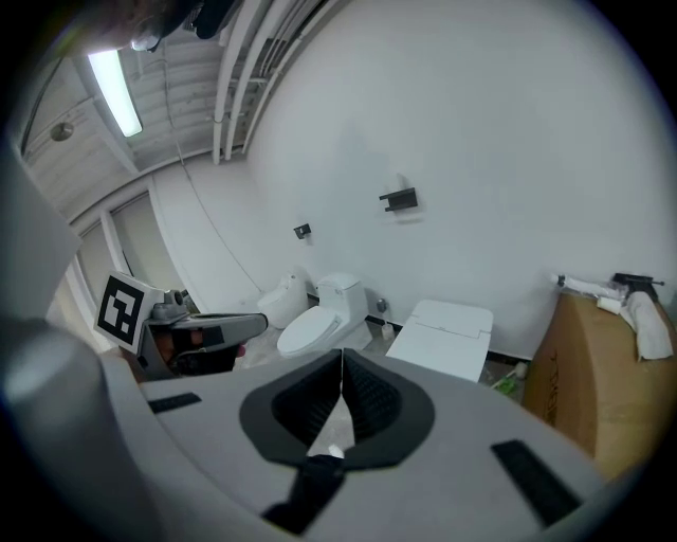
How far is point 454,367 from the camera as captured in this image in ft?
1.562

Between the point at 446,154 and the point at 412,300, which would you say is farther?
the point at 412,300

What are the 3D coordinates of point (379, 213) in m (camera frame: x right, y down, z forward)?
(0.224, -0.373, 0.949)

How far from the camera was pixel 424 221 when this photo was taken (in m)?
0.776

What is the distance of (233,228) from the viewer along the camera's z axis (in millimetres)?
2114

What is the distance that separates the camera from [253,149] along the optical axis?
5.804 feet

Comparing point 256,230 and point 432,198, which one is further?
point 256,230

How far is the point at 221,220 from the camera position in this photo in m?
1.997

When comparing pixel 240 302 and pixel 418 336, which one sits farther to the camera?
pixel 240 302

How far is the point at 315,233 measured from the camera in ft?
5.153

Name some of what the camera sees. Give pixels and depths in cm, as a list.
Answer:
- lid [444,337]: 60.9 cm

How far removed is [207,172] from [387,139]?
267.3cm

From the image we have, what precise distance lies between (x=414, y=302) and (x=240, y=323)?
110.8cm

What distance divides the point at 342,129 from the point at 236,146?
2.259 metres

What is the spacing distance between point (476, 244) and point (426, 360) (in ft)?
1.894

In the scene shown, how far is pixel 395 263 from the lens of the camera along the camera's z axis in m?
1.037

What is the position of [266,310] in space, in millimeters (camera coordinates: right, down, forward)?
(-941, 458, 1807)

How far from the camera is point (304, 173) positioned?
126.9 centimetres
